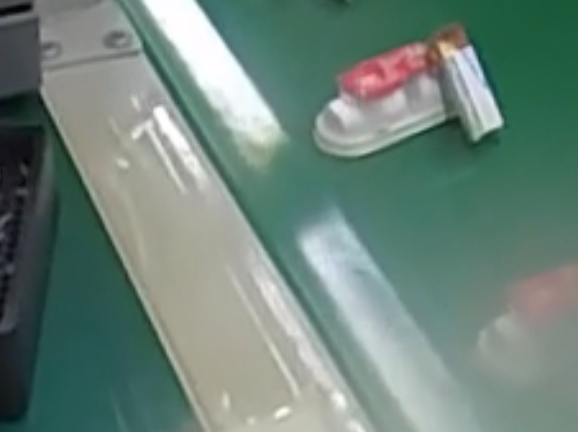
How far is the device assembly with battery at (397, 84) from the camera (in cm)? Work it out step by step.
Endpoints: (314, 141), (486, 77)
Real size ~ 5.9 cm
Size in pixels = sqrt((486 - 314)**2 + (141 - 77)**2) = 184 px
Focal length ~ 1610 px
Depth = focal length * real size / size in pixels = 1610 * 5.9 / 184 = 51.6 cm
